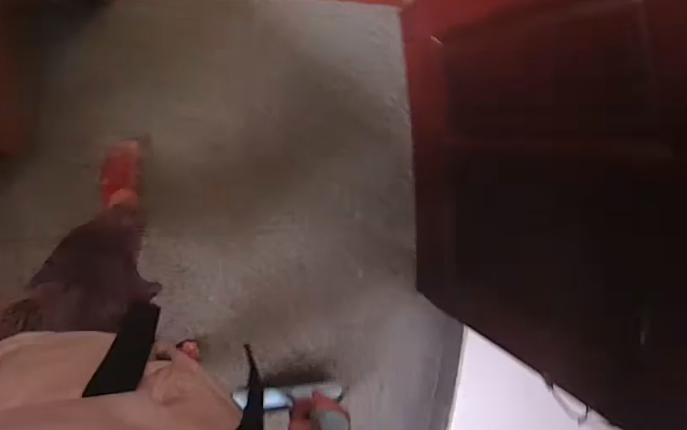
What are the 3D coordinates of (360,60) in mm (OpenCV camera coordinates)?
(59, -405, 1338)

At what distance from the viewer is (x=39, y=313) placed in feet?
1.492

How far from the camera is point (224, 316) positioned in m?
1.305

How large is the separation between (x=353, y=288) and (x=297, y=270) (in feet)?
0.558

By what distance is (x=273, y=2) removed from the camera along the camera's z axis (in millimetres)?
1239

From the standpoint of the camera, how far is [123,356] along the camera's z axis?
1.131 ft

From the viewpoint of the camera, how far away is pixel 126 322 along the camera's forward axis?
399 millimetres

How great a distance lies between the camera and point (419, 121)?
137.1 centimetres

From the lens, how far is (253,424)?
377 millimetres

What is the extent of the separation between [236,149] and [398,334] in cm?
70.6

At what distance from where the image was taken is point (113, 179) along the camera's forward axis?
113.9 cm

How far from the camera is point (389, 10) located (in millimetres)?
1343

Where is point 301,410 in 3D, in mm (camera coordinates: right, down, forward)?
(-43, 251, 635)

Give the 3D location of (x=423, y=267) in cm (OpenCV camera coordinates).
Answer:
(22.9, 14.3, 143.4)
